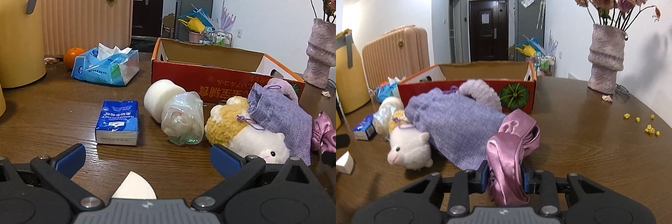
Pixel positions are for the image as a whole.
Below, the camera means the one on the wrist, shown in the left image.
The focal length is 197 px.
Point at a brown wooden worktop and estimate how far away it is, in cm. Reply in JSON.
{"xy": [45, 100], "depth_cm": 33.2}
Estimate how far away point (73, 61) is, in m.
0.444
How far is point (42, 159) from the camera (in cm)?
8.8
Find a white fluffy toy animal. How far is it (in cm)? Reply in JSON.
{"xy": [257, 142], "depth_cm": 19.1}
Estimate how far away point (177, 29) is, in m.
2.965
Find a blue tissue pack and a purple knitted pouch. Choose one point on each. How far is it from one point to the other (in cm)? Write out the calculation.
Blue tissue pack: pixel (117, 122), depth ≈ 24.1 cm
Purple knitted pouch: pixel (280, 115), depth ≈ 20.9 cm
Difference in the image plane ≈ 20.7 cm
Depth difference = 24.1 - 20.9 = 3.2 cm
Total distance = √(difference in the image plane² + depth difference²) = √(20.7² + 3.2²) = 20.9 cm
